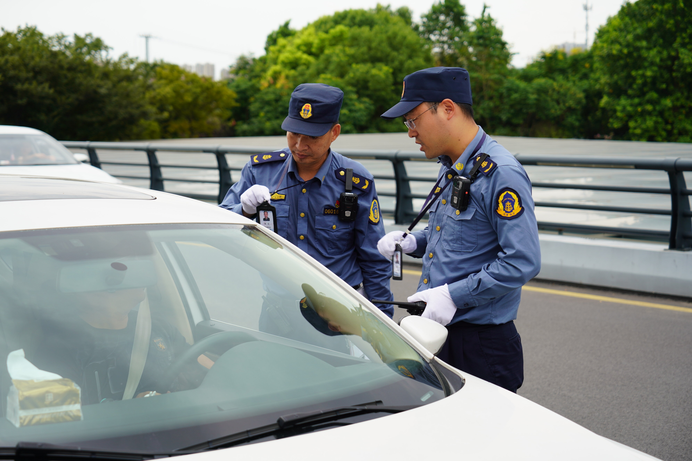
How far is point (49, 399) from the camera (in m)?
1.651
